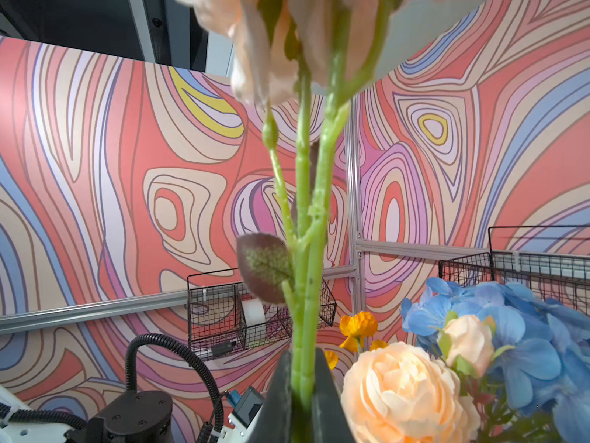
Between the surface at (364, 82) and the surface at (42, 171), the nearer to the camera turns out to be the surface at (364, 82).
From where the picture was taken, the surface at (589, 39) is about 37.7 cm away.
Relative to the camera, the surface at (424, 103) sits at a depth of 63.7 cm.
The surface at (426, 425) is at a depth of 12.2 cm.
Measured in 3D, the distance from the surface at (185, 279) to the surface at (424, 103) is 76.5 cm.
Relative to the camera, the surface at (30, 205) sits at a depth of 55.1 cm.
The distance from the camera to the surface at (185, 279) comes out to 66.6 cm.
